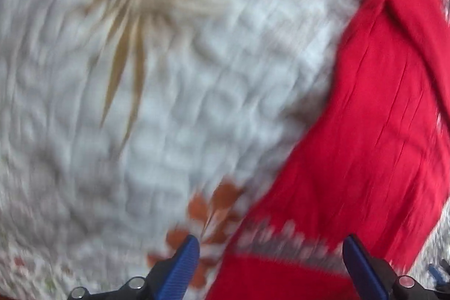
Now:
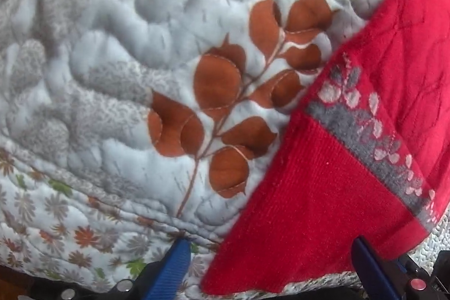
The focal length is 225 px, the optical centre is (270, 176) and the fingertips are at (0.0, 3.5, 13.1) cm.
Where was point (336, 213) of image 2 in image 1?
[276, 291]
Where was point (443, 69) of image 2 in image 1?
[369, 177]
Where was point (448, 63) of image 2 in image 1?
[378, 168]
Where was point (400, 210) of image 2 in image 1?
[340, 280]
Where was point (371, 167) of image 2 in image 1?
[299, 263]
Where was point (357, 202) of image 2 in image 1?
[294, 282]
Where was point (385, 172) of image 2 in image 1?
[314, 262]
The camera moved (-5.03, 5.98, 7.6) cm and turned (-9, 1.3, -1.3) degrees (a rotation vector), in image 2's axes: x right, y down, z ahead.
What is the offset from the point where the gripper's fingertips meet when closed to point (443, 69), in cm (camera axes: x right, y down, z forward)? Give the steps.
Match in image 1: (369, 177)
Lens distortion: too large to triangulate
Estimated depth ~ 13.0 cm
Right of the camera ~ 14.4 cm
Down from the camera ~ -8.9 cm
Offset = (right, down, depth) - fingertips = (14.4, -8.9, 13.0) - (0.0, 3.5, 13.1) = (14.4, -12.4, -0.1) cm
Would closing now pinch that exact spot? no
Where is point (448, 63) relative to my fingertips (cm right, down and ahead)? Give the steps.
Match in image 1: (378, 168)
Lens distortion: too large to triangulate
Estimated depth ~ 13.1 cm
Right of the camera ~ 15.5 cm
Down from the camera ~ -9.8 cm
Offset = (right, down, depth) - fingertips = (15.5, -9.8, 13.1) - (0.0, 3.5, 13.1) = (15.5, -13.3, 0.0) cm
Would closing now pinch that exact spot? no
